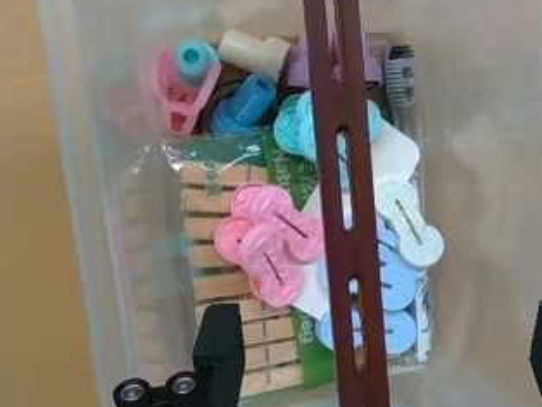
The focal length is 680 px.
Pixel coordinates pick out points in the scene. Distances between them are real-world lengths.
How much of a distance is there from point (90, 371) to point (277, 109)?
0.190m

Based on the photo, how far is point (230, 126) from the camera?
376 mm

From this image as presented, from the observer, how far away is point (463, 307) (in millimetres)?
396

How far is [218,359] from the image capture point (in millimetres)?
164

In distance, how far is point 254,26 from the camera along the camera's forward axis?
39.3 cm

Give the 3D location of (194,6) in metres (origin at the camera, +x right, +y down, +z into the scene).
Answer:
(-0.042, -0.109, 0.391)

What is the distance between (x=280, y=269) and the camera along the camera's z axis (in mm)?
355

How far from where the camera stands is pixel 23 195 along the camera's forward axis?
1.323ft

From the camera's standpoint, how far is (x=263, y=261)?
349 millimetres

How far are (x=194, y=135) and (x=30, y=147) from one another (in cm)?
9.6

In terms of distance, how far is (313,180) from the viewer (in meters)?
0.373

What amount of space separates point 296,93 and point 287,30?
0.038 metres

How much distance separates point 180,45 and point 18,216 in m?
0.135

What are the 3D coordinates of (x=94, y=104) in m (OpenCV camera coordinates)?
(-0.061, -0.034, 0.245)

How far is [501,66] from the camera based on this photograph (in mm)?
300

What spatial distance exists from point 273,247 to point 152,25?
14.2cm

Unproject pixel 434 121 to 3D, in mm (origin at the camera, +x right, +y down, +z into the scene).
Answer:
(95, -47, 389)
